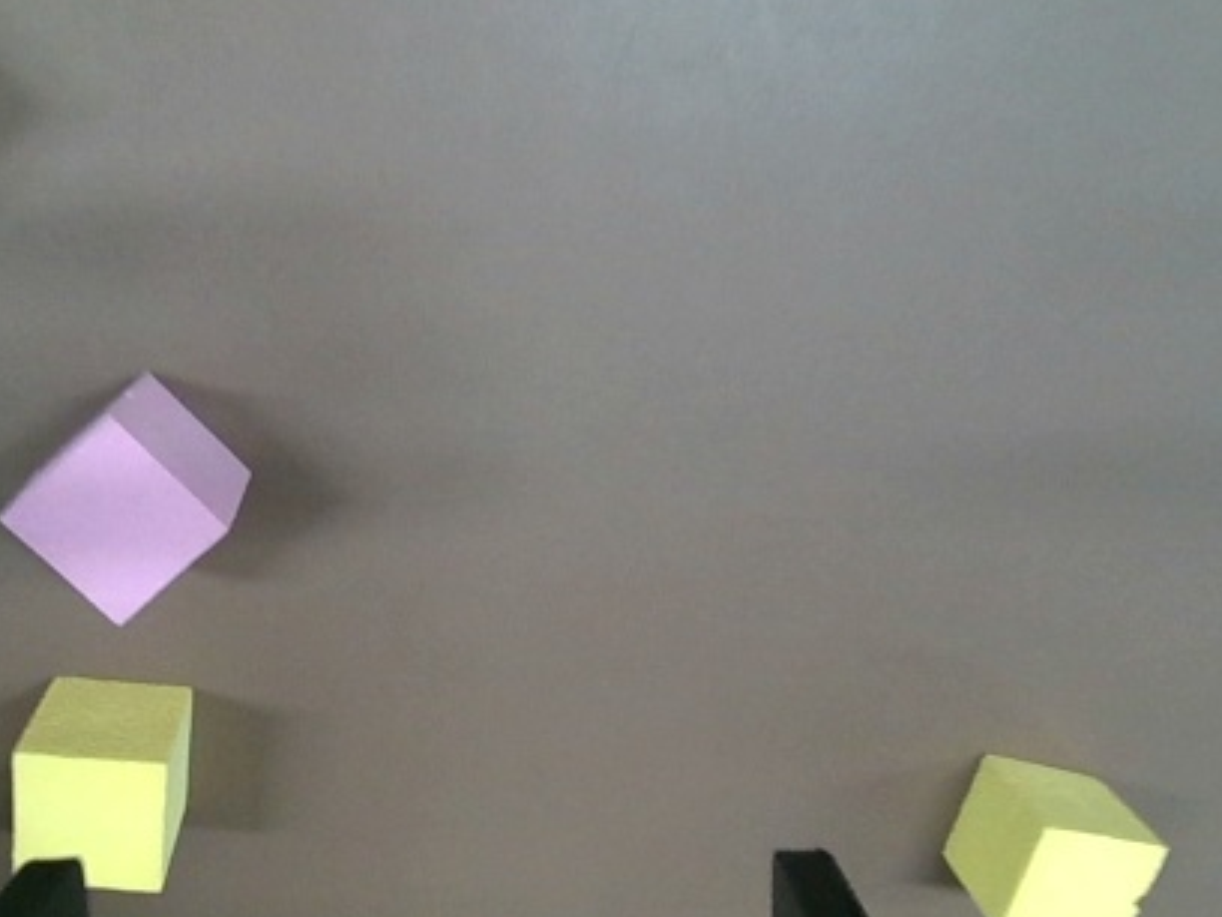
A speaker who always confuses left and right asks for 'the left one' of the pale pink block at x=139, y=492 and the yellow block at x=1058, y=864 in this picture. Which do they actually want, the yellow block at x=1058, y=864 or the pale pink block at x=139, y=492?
the yellow block
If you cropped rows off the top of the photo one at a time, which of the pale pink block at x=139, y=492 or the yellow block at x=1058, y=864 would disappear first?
the pale pink block
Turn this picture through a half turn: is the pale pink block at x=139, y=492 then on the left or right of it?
right
